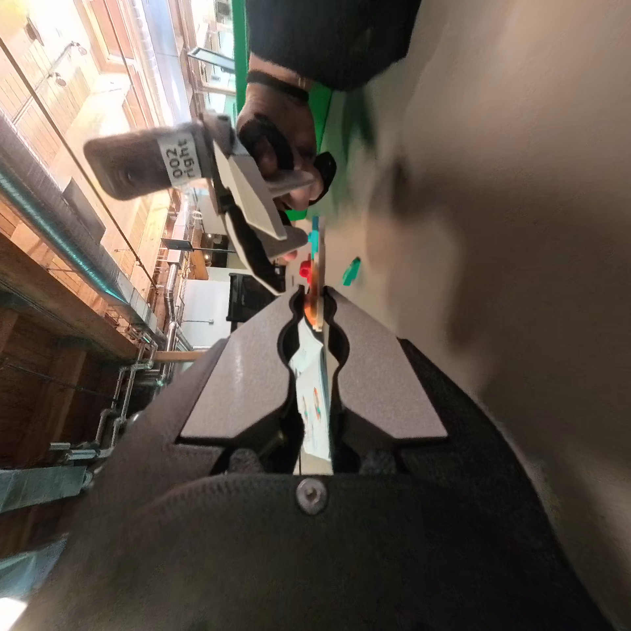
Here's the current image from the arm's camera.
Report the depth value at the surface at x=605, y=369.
6.2 centimetres
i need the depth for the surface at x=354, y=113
24.2 centimetres
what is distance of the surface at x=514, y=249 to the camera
8.6 centimetres
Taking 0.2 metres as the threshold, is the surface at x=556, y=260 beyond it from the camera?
no
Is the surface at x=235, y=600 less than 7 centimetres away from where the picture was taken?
yes
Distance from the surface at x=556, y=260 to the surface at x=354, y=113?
24.1 centimetres
